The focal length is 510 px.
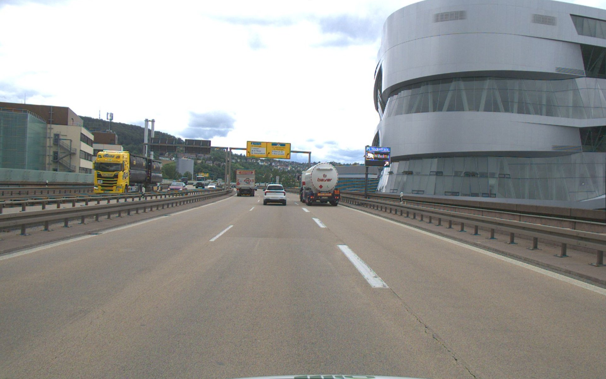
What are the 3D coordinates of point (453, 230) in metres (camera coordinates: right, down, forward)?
(5.10, 1.46, 17.80)

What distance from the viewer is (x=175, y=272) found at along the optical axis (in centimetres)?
904

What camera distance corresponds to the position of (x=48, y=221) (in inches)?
585

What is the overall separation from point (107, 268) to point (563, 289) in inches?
302

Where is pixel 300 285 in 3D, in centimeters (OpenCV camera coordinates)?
(-12, 149, 807)

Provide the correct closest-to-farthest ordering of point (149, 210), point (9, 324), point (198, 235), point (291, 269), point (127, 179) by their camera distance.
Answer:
point (9, 324), point (291, 269), point (198, 235), point (149, 210), point (127, 179)

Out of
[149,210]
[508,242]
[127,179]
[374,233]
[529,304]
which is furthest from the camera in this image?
[127,179]

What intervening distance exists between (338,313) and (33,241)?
9351 mm

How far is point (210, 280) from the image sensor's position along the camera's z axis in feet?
27.2

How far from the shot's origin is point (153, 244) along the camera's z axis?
13.0 m

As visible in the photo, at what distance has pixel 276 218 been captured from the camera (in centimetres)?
2430

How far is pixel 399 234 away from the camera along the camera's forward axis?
1697 cm

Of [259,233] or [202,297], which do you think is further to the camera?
[259,233]

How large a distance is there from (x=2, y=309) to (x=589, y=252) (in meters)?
11.7

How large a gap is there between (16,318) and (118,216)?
16.4 meters

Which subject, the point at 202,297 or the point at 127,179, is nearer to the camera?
the point at 202,297

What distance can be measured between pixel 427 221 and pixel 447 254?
34.5ft

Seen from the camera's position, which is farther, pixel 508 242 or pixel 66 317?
pixel 508 242

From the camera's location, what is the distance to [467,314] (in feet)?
20.6

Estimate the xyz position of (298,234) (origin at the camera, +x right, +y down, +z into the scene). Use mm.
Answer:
(-319, 1480, 16550)

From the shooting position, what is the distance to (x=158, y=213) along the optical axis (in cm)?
2557

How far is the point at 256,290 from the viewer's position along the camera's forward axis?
7.52 meters

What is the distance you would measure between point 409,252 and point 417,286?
4.32 meters
